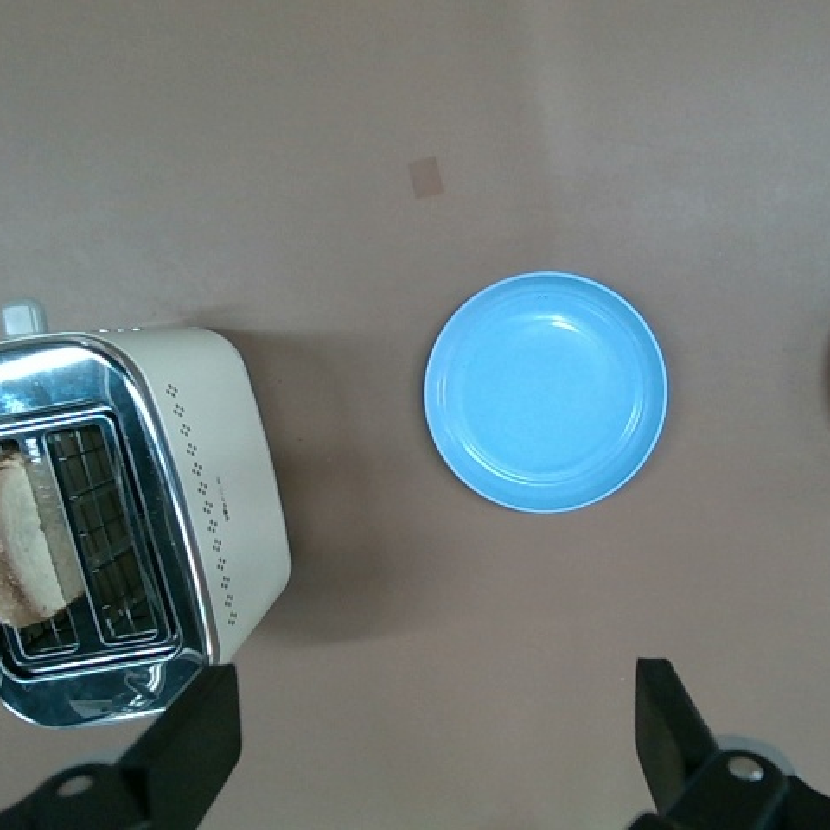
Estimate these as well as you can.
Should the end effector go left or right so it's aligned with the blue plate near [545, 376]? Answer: Relative to my fingers, the blue plate near [545, 376] is on my right.
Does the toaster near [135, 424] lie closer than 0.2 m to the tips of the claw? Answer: No
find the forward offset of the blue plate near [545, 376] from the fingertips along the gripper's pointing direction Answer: Looking down the gripper's axis, the fingertips are behind the blue plate near [545, 376] by 40.7 cm.
